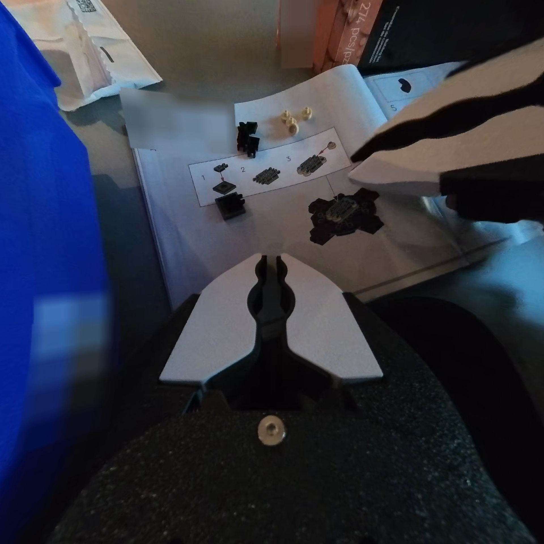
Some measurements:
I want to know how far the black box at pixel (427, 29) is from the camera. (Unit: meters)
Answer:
It's about 0.179m away.
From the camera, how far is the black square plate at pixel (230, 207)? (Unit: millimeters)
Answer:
About 153mm from the camera.
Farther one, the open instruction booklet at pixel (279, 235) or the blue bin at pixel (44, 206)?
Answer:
The open instruction booklet is deeper.
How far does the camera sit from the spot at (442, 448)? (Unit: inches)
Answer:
Somewhere near 2.0in.
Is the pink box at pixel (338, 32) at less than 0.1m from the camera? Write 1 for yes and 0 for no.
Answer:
0
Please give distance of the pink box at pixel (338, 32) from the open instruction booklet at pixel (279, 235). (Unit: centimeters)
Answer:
My estimate is 15.6cm.
